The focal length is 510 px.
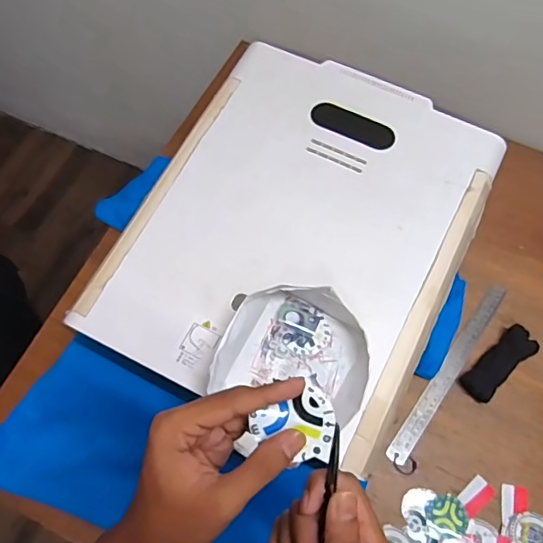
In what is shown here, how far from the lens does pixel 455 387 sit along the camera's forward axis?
74.9cm

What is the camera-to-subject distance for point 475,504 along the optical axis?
0.688 m

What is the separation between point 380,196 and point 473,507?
1.447 ft

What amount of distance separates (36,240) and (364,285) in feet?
4.772

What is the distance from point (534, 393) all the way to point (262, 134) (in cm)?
54.1

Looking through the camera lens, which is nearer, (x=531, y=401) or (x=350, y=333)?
(x=350, y=333)

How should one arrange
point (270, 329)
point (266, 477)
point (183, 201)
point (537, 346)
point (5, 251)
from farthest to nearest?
1. point (5, 251)
2. point (537, 346)
3. point (183, 201)
4. point (270, 329)
5. point (266, 477)

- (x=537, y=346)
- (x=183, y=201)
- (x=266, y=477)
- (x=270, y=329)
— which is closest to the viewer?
(x=266, y=477)

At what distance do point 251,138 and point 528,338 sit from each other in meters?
0.503

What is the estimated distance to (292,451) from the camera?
31.9 centimetres

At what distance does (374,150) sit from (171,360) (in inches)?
15.43

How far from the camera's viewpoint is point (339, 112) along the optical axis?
734 mm

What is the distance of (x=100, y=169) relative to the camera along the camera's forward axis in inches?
74.33

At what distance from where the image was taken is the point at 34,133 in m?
1.897

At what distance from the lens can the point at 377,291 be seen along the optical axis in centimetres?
63.4

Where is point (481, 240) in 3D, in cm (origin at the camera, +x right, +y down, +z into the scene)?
(34.7, -5.1, 84.9)

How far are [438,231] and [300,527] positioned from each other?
1.448 ft

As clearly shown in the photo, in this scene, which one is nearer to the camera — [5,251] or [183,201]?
[183,201]

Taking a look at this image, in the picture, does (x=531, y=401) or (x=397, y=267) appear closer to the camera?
(x=397, y=267)

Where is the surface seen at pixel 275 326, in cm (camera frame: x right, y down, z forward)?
(0.5, 6.4, 59.5)

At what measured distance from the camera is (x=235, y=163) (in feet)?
2.303

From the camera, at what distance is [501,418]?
73.0 centimetres

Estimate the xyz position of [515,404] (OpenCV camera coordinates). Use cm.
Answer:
(35.3, 19.2, 73.4)
